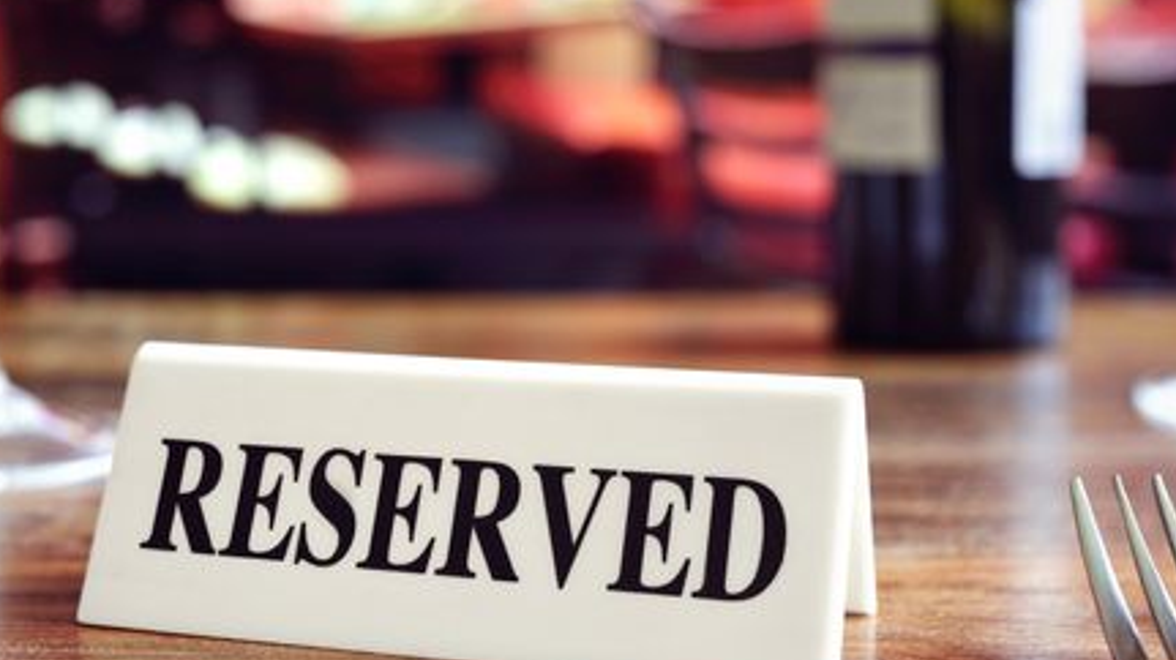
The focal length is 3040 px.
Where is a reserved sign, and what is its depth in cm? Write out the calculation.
Location: (489, 514)
Endpoints: (107, 486), (871, 535)
Size in the image = sqrt((871 - 107)^2 + (535 - 486)^2) = 766 px
Real size ≈ 11.9 cm
Depth = focal length * real size / size in the image = 3040 * 11.9 / 766 = 47.2 cm
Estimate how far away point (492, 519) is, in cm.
47.3
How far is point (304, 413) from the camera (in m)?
0.488
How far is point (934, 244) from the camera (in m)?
0.726
